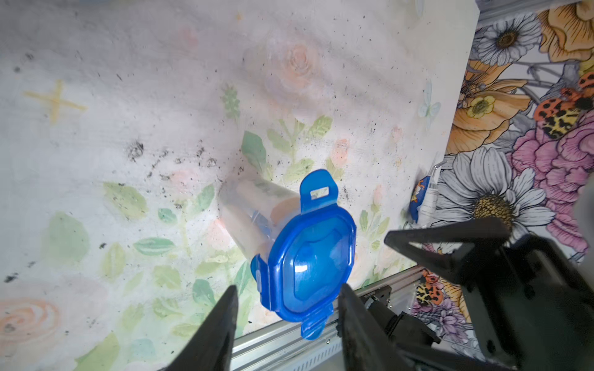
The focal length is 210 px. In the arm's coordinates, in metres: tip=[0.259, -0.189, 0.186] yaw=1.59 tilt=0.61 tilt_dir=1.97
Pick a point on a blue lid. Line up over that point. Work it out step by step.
Blue lid: pixel (300, 280)
Going straight down, the gripper lands at: (205, 192)
Error right in the image ≈ 0.031 m
Error up in the image ≈ -0.030 m
Image right, in the arm's axes = (cos(yaw), sin(yaw)) = (cos(1.59), sin(1.59)) = (-0.019, 1.000)
Image up, in the arm's axes = (-sin(yaw), cos(yaw)) = (-1.000, -0.019)
Move = error right × image right + error up × image up = 0.031 × (-0.019, 1.000) + (-0.030) × (-1.000, -0.019) = (0.029, 0.032) m
New position = tip + move = (0.259, -0.189) + (0.029, 0.032) = (0.288, -0.157) m
Length of the move = √(0.029² + 0.032²) = 0.043 m
Lined up already (within 0.02 m)? 0.043 ≥ 0.02, so no
